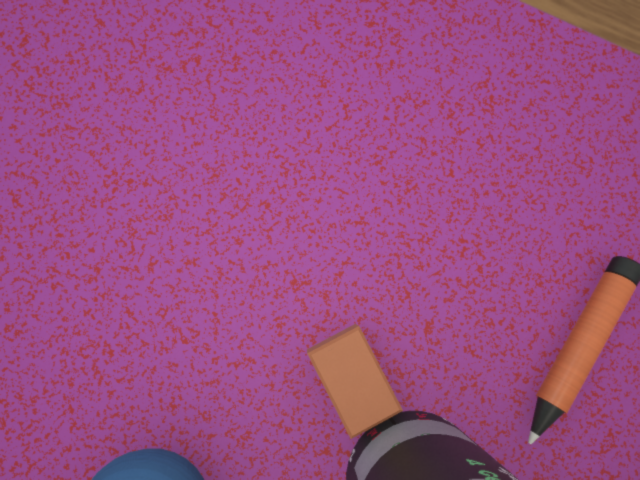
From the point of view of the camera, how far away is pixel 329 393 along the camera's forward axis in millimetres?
240

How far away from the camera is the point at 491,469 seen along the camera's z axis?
0.17 metres

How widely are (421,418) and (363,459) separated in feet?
0.11

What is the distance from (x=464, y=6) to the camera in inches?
11.10

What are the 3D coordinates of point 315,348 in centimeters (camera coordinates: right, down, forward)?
(-0.2, 5.1, 24.5)

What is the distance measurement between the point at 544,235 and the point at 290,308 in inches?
5.36

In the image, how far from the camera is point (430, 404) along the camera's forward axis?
0.26 metres

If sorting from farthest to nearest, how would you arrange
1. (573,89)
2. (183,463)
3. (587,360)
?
(573,89) > (587,360) > (183,463)

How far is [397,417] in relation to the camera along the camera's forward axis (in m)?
0.25

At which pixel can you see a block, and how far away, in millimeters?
(354, 380), 241 millimeters

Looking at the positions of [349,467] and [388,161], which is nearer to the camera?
[349,467]

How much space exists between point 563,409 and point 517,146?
13.3 cm

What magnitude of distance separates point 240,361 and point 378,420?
7.2 centimetres

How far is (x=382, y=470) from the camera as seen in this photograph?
199 millimetres

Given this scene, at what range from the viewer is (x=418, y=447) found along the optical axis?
0.656 ft

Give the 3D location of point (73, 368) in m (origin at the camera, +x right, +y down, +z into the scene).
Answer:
(-0.120, 0.063, 0.255)

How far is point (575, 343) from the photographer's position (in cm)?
25.4

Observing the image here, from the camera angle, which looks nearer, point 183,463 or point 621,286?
point 183,463
